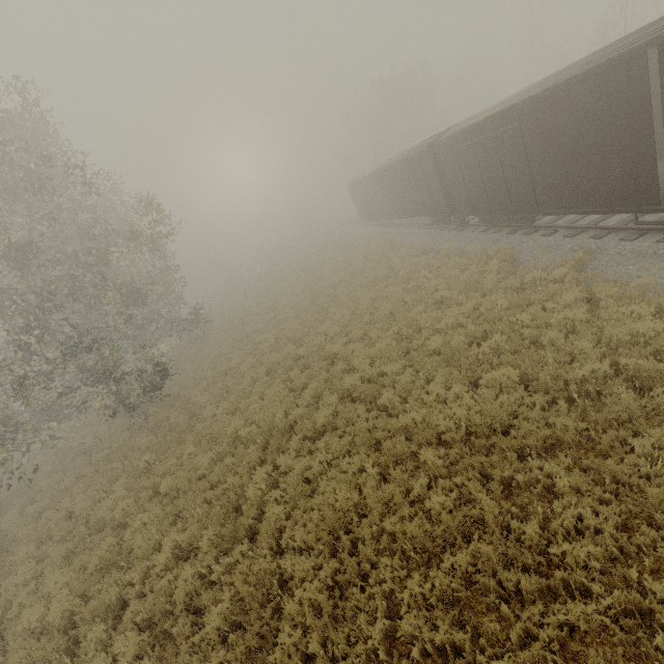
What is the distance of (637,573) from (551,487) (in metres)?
1.54

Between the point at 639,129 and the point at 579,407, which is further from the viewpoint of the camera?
the point at 639,129

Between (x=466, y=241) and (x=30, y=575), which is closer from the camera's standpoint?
(x=30, y=575)

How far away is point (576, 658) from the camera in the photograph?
3.91 meters

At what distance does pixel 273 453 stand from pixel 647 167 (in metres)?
11.9

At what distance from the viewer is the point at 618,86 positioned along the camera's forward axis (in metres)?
7.66

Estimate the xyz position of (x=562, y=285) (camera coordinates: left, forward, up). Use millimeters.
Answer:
(-6665, 9586, 1333)

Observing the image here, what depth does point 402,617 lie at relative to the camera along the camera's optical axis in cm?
502

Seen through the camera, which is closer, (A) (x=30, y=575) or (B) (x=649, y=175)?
(B) (x=649, y=175)

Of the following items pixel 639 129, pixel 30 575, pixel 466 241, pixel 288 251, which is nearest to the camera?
pixel 639 129

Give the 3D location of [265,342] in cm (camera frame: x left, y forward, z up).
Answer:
(354, 1758, -58)

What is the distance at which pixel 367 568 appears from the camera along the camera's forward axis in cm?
567

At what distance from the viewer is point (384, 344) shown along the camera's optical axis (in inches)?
452

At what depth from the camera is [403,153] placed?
68.9ft

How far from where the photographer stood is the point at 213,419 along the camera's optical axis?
43.6 feet

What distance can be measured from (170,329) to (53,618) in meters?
15.9

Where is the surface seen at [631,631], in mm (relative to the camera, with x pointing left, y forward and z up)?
(-3458, 3836, -3458)

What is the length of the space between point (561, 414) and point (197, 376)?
1646cm

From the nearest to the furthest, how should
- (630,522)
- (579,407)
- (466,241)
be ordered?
(630,522), (579,407), (466,241)

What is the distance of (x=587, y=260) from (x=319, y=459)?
987 cm

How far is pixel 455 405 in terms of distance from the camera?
7.63 metres
